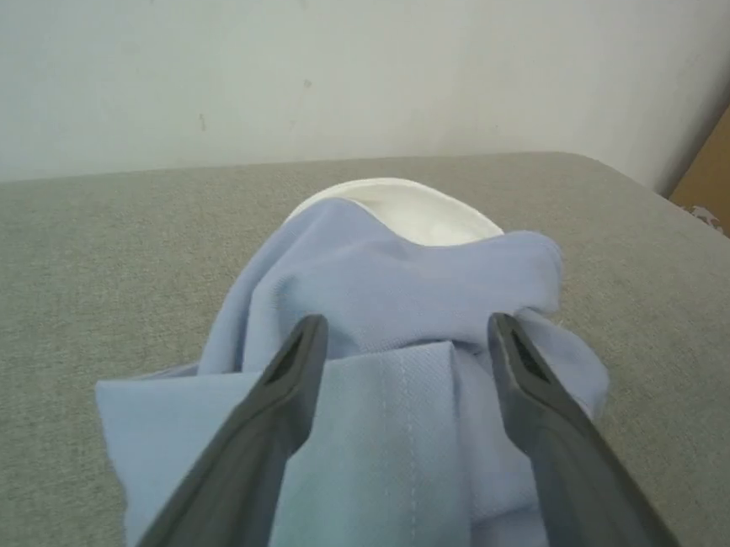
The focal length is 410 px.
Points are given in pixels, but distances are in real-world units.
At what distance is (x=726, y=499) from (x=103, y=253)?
15.47 inches

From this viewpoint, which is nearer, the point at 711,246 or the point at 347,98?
the point at 711,246

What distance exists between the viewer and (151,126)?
19.51 inches

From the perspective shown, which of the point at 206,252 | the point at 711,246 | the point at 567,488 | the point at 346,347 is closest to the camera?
the point at 567,488

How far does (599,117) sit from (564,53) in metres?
0.18

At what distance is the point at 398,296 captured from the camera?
145 mm

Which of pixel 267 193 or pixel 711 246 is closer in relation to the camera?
pixel 267 193

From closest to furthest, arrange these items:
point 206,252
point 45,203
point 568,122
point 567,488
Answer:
point 567,488
point 206,252
point 45,203
point 568,122

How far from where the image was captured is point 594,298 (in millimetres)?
292

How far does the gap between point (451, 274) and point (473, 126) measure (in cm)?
54.1

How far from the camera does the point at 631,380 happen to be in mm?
242

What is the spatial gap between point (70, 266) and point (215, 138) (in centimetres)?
30.7

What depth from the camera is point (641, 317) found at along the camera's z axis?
284 mm

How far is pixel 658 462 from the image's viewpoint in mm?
209

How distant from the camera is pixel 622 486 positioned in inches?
2.21

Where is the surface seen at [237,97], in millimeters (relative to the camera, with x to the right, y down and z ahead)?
(-149, -207, 503)

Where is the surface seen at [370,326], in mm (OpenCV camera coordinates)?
(2, 17, 136)

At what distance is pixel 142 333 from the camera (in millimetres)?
227

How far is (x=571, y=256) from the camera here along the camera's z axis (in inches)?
13.00

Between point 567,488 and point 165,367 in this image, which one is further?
point 165,367

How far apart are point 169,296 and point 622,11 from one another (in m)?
0.75

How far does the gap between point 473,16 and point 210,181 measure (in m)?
0.41

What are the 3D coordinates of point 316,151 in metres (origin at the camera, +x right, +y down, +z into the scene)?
(-0.067, -0.167, 0.581)
